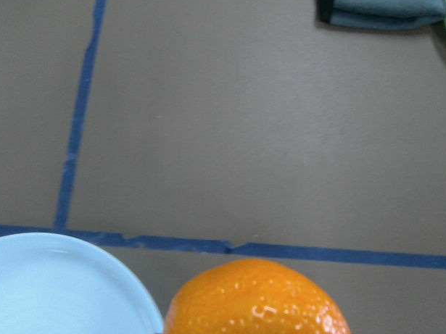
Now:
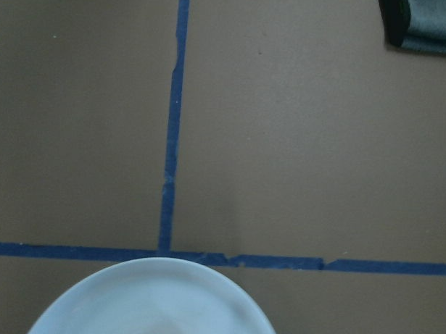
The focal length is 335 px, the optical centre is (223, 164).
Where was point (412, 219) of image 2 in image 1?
[333, 200]
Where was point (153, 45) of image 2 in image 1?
[71, 25]
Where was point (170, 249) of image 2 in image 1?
[66, 228]
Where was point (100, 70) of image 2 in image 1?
[14, 50]
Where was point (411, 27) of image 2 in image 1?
[337, 2]
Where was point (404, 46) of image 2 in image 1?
[334, 22]
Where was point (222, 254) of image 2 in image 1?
[120, 234]
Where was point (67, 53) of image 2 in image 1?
out of view
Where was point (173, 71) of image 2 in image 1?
[88, 50]
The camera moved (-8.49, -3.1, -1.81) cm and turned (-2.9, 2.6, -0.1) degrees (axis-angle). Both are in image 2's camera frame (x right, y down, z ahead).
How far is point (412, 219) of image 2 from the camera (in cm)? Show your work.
In image 1: (333, 200)
Lens distortion: small
Corrected for the turn = (333, 200) rotated by (2.9, -2.6, 0.1) degrees = (316, 183)
Disparity in x = 316 − 412 = -96 px
Pixels from centre = 316 − 223 = 93 px
Depth = (focal length × move right − pixels from centre × move ahead) / disparity = (335 × (-8.49) − 93 × (-1.81)) / (-96) = (-2844.15 − (-168.33)) / (-96) = -2675.82 / (-96) = 27.9 cm
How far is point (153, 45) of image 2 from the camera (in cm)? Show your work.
In image 1: (71, 25)
Lens distortion: small
Corrected for the turn = (71, 25) rotated by (2.9, -2.6, 0.1) degrees = (49, 1)
Disparity in x = 49 − 153 = -104 px
Pixels from centre = 49 − 223 = -174 px
Depth = (focal length × move right − pixels from centre × move ahead) / disparity = (335 × (-8.49) − (-174) × (-1.81)) / (-104) = (-2844.15 − 314.94) / (-104) = -3159.09 / (-104) = 30.4 cm
